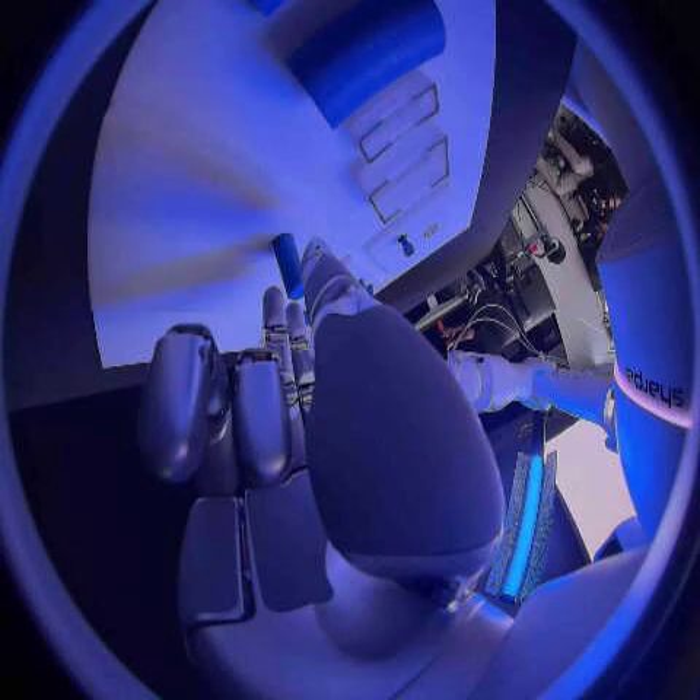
[request] Would you say pixel (235, 296) sits under 70 mm away from the camera? Yes or no?
[reply] No
[request] What is the depth value of pixel (413, 280)? No need to be exact.
[reply] 421 mm
[request] Pixel (209, 223) — depth? No need to be exact.
[reply] 97 mm
[request] Relative to the camera, is pixel (461, 152) farther off than pixel (282, 169)? Yes or no?
[reply] Yes
[request] From this vantage point, how far off is pixel (468, 169)? No need to be exact.
[reply] 156 mm
[request] Pixel (308, 236) — depth? No need to be exact.
[reply] 161 mm
